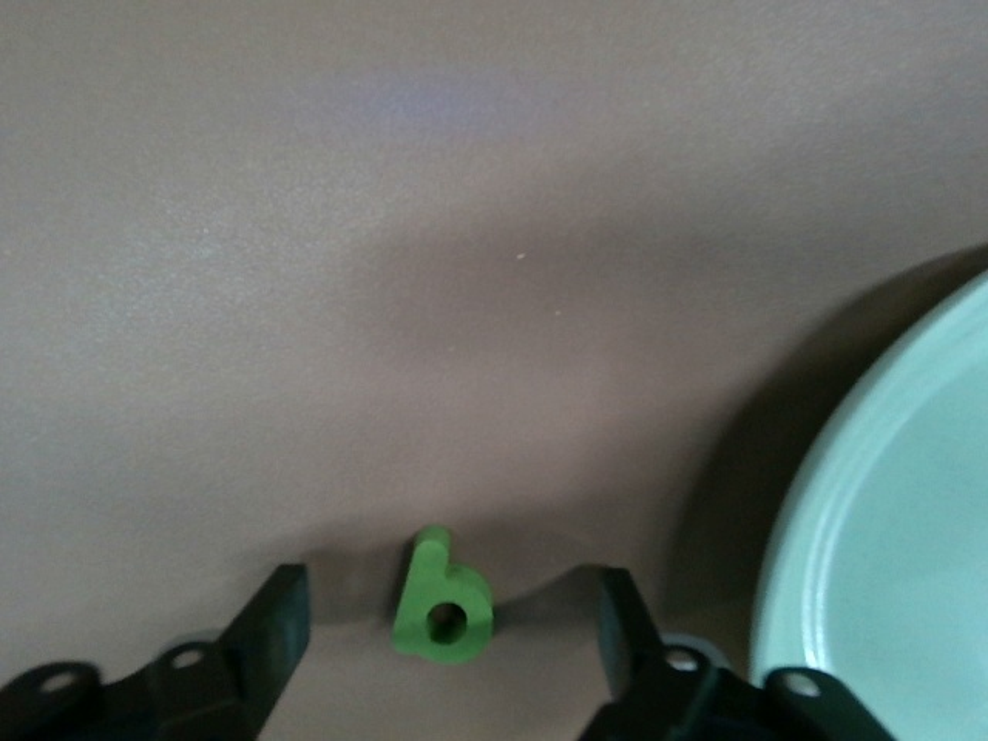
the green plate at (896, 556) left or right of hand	right
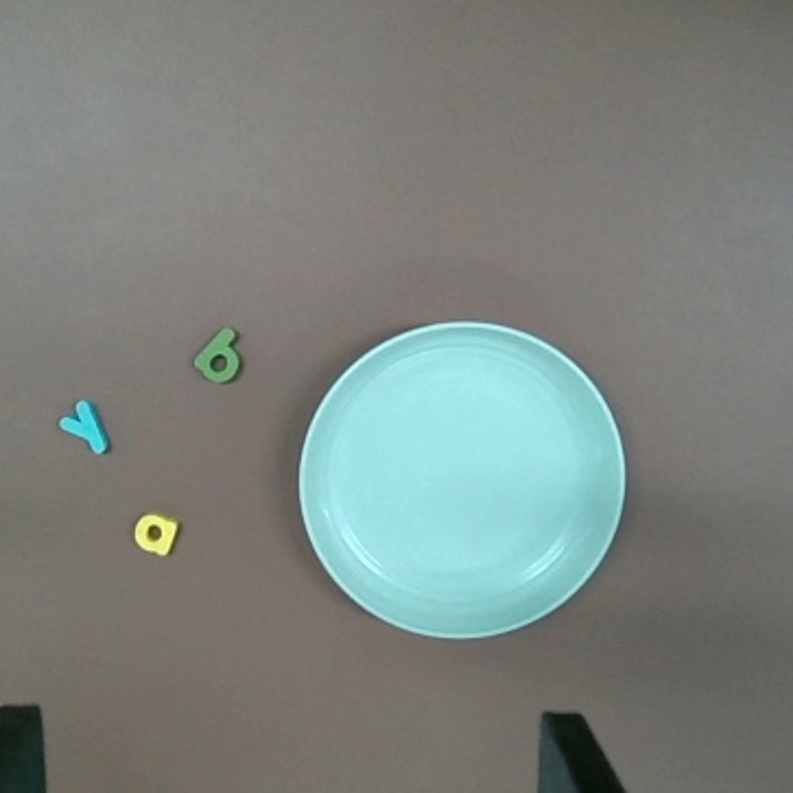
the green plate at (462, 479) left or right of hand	right
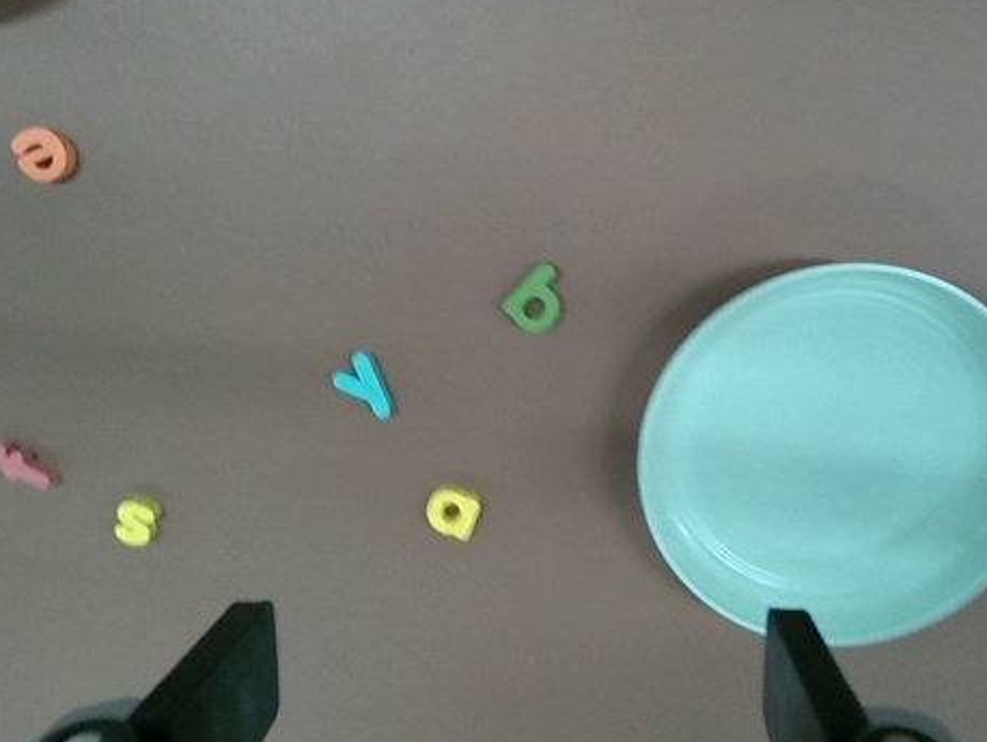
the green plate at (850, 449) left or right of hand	right
